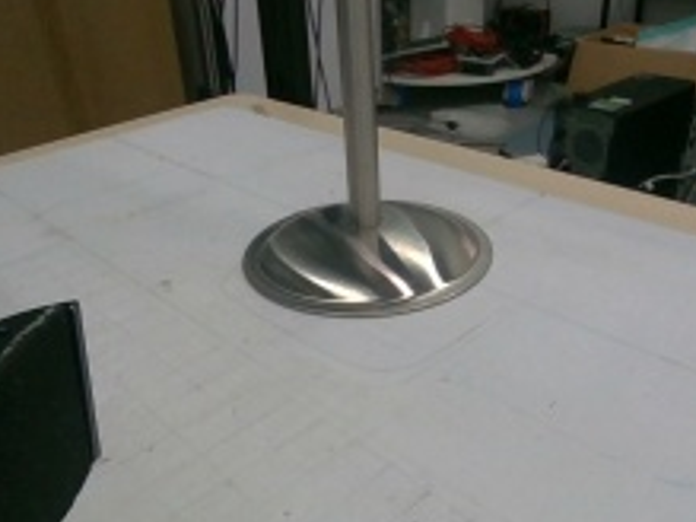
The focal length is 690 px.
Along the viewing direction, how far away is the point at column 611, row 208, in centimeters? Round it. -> 46 cm
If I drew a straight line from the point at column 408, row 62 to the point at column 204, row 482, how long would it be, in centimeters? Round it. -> 296 cm
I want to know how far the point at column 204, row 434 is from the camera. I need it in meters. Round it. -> 0.28 m
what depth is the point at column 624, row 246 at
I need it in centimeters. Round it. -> 41 cm
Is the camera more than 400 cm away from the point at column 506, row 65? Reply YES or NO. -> NO
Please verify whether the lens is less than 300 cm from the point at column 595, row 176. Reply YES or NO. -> YES
